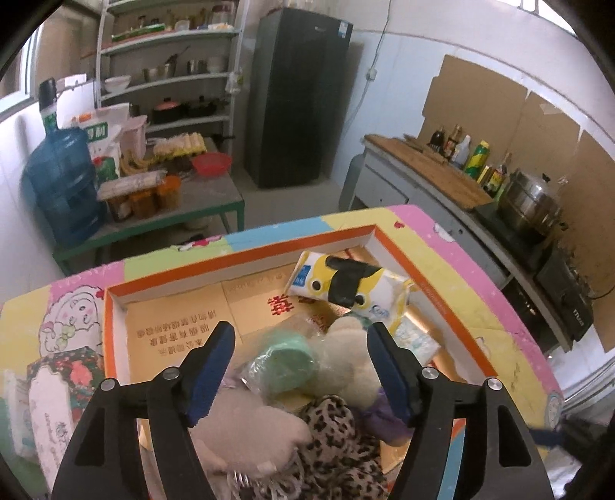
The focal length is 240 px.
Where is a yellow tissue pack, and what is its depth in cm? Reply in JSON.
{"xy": [370, 290], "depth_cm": 17.5}
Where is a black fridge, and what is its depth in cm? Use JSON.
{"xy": [298, 98], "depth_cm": 140.1}
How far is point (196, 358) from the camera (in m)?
0.080
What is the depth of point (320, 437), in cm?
10.4
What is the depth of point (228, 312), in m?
0.199
